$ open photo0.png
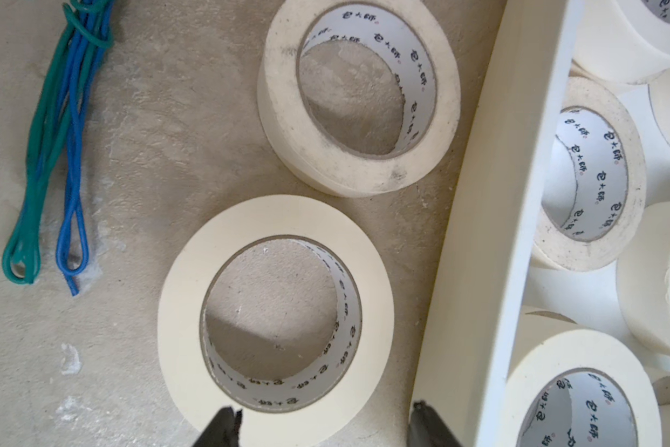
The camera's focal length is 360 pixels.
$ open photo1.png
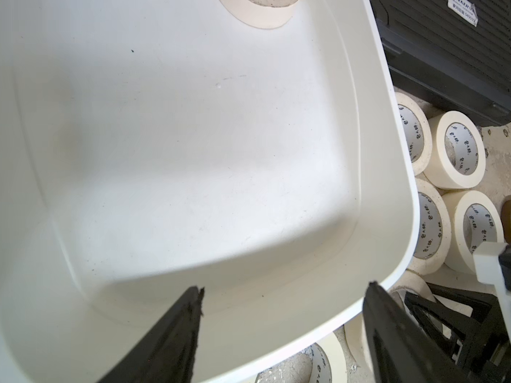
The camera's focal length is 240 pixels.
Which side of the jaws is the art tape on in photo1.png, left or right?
right
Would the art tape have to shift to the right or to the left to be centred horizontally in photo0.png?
left
